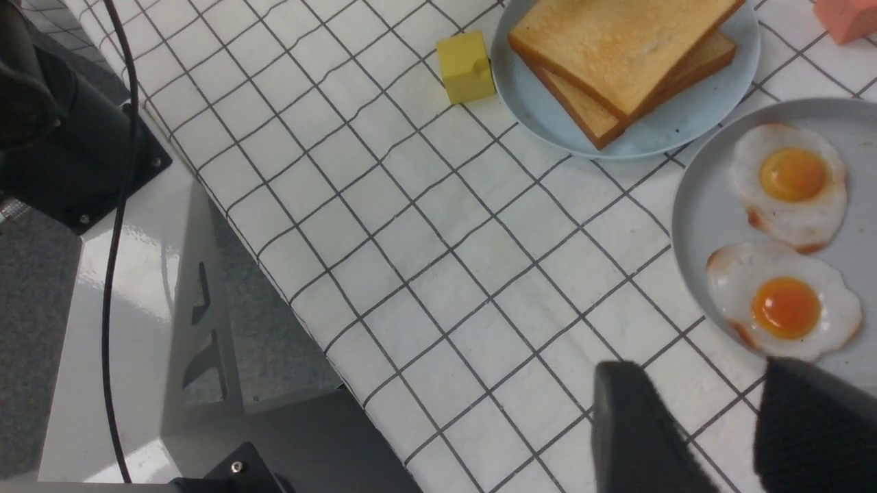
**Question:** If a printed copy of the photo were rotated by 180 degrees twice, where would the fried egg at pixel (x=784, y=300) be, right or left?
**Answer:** Right

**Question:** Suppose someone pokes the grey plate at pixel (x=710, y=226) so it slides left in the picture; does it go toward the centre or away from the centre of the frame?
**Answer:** Toward the centre

